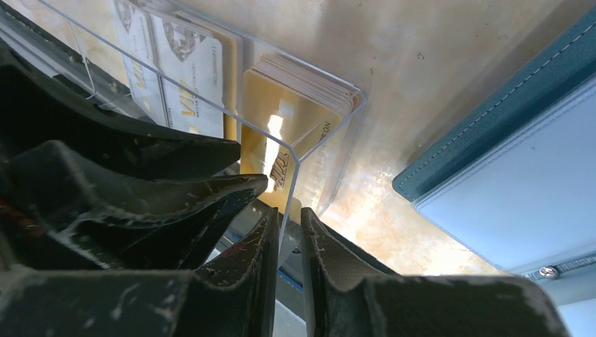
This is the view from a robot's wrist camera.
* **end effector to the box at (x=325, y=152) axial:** 1.1 in.
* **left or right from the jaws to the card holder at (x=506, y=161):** Right.
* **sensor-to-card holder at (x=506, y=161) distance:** 4.2 in.
